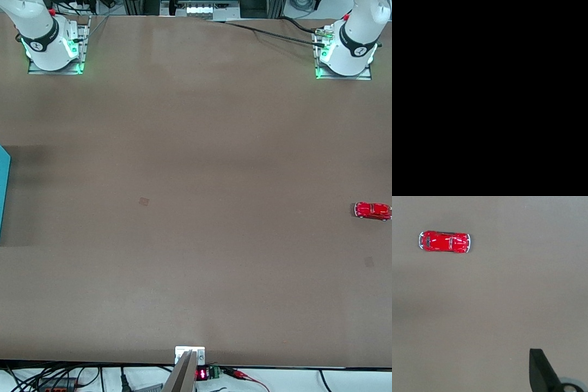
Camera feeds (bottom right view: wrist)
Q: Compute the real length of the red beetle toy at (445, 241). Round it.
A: About 5in
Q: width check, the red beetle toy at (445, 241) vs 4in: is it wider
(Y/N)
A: N
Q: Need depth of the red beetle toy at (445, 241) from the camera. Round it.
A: About 22in
